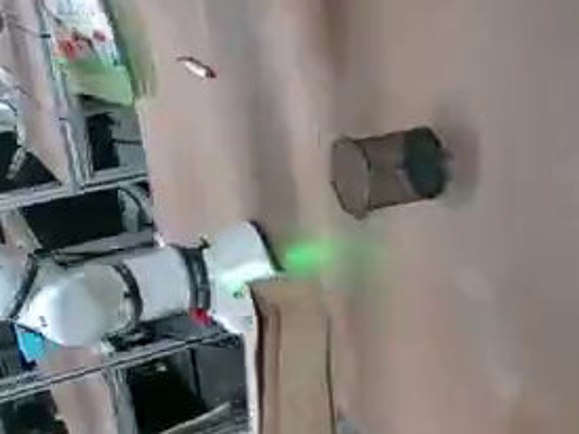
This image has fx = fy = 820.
From where the picture was taken, the point at (x=382, y=89) is about 0.99 meters away.
The z-distance from the camera to the point at (x=565, y=224) is 0.74 meters.
The distance from the point at (x=573, y=102) to the point at (x=211, y=287) is 0.84 meters.
